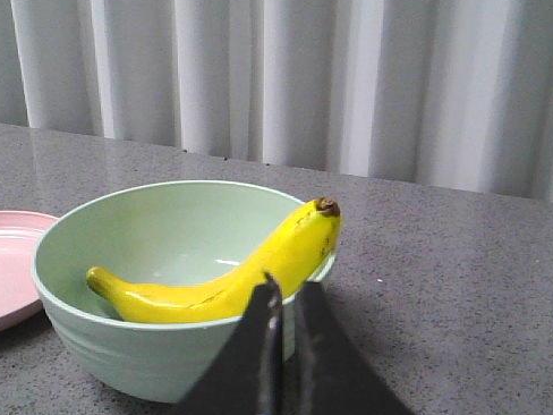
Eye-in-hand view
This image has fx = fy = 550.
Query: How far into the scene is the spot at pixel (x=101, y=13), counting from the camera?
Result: Approximately 32 inches
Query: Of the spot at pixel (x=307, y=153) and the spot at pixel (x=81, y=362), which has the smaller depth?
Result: The spot at pixel (x=81, y=362)
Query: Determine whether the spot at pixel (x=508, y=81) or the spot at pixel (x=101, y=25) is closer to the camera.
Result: The spot at pixel (x=508, y=81)
